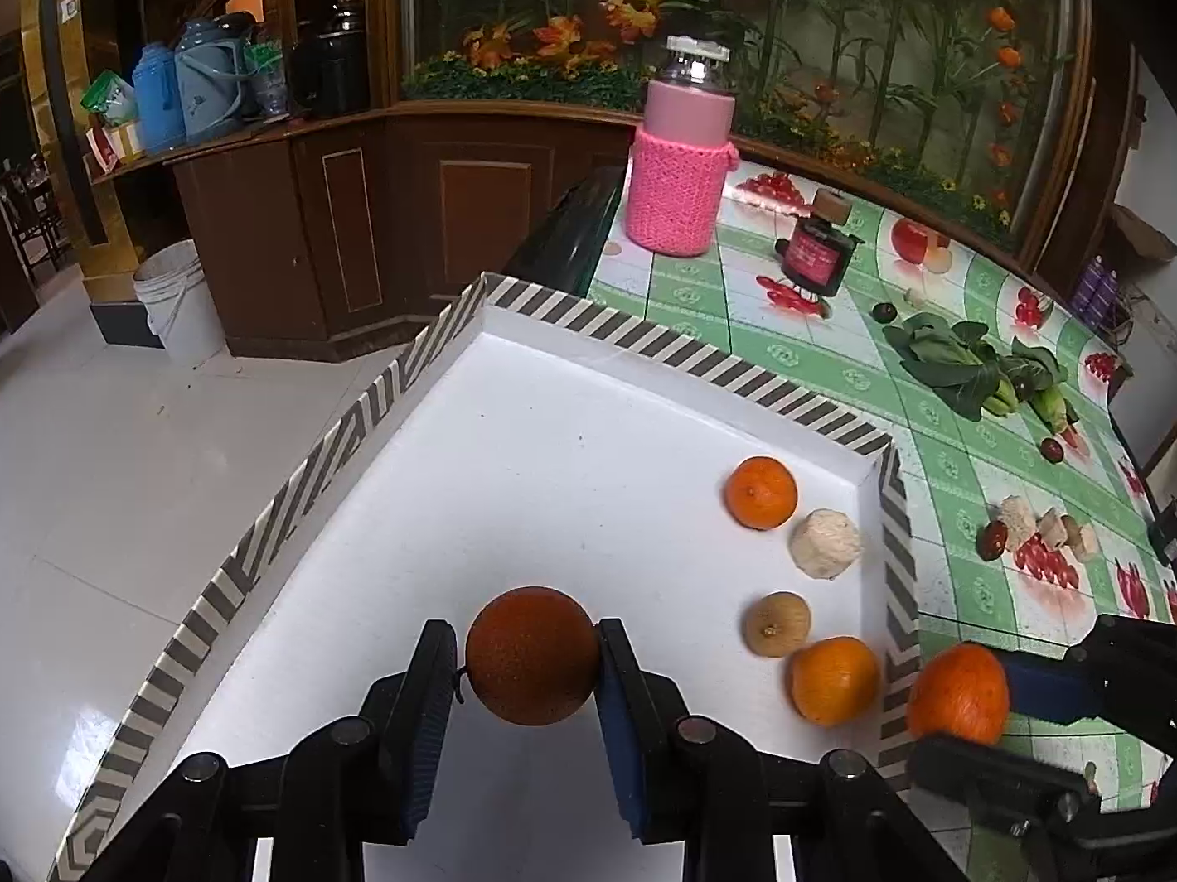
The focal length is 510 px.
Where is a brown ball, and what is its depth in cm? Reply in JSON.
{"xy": [535, 655], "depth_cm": 10.1}
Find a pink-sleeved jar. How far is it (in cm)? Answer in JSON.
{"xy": [681, 151], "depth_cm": 29.9}
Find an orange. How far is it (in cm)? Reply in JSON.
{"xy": [834, 674], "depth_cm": 14.1}
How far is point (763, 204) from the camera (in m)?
0.44
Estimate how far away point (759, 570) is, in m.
0.19
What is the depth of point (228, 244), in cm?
113.3
